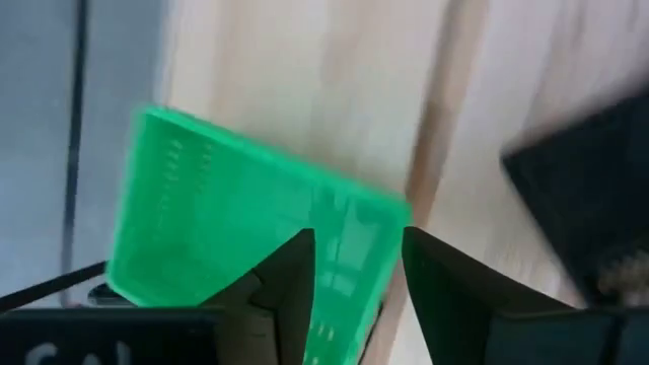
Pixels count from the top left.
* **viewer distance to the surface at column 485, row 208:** 9.3 in
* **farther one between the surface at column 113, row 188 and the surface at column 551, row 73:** The surface at column 113, row 188
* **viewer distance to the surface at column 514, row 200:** 9.0 in
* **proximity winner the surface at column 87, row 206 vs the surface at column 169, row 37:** The surface at column 169, row 37
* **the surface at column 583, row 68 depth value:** 8.2 in
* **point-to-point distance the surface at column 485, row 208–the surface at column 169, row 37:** 11.6 in
